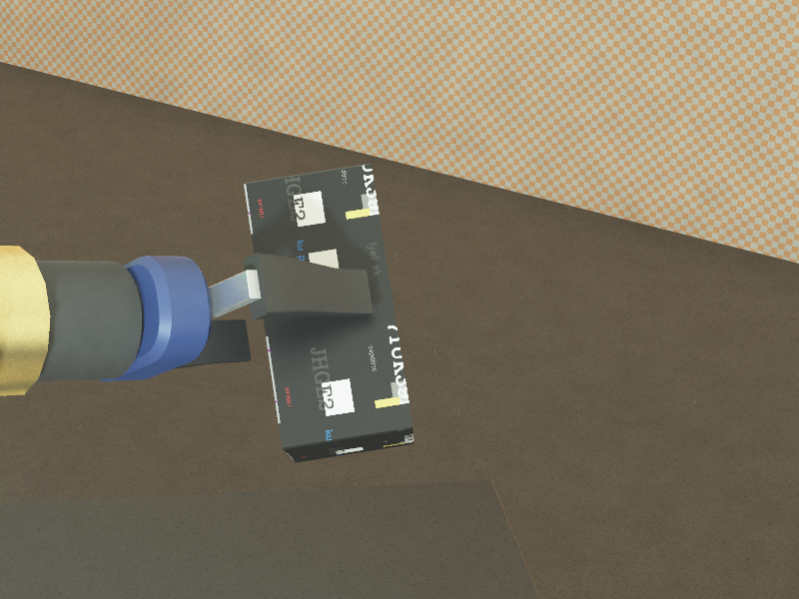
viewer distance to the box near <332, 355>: 77 centimetres.
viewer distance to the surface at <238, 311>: 289 centimetres.
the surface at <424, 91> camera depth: 345 centimetres.
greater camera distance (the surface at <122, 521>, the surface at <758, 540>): The surface at <758, 540>.
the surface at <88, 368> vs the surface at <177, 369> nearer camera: The surface at <88, 368>.
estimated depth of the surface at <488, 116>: 340 centimetres.
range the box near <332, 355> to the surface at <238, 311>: 213 centimetres.
